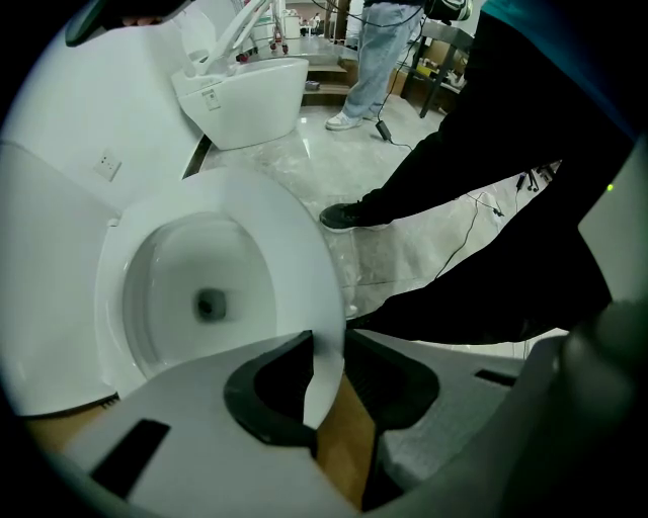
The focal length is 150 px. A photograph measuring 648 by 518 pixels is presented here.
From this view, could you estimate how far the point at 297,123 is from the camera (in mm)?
769

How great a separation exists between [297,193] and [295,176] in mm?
105

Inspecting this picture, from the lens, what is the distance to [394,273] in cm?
57.6

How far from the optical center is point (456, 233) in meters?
0.64

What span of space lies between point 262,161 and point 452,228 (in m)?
1.03

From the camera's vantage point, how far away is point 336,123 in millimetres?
730

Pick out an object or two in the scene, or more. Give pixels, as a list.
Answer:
- seat (294,242)

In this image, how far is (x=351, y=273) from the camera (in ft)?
1.86

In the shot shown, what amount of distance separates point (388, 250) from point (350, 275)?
0.19 m

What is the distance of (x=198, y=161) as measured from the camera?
648 millimetres

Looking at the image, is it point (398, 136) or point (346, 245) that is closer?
point (346, 245)

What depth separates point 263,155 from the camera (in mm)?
694

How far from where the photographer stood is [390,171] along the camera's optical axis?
0.69m

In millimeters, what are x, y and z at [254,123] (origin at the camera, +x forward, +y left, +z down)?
(580, 353, -687)

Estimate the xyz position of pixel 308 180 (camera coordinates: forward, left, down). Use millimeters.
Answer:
(656, 76, -365)

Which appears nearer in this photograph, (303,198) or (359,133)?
(303,198)

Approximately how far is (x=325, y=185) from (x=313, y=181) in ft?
0.20

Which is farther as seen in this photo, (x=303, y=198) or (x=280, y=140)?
(x=280, y=140)
